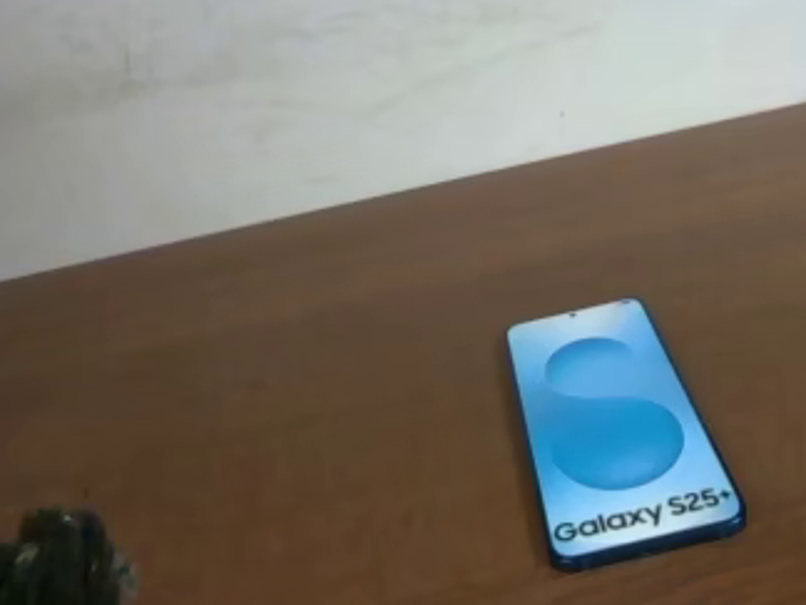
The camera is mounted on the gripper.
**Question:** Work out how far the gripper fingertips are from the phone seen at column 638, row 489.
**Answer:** about 0.231 m

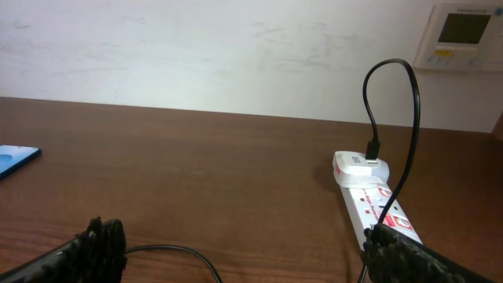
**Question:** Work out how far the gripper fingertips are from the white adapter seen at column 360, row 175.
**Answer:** about 0.291 m

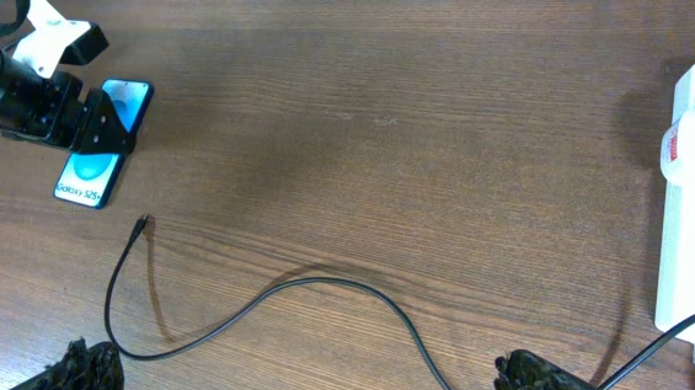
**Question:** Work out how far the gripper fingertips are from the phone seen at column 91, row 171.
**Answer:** about 0.442 m

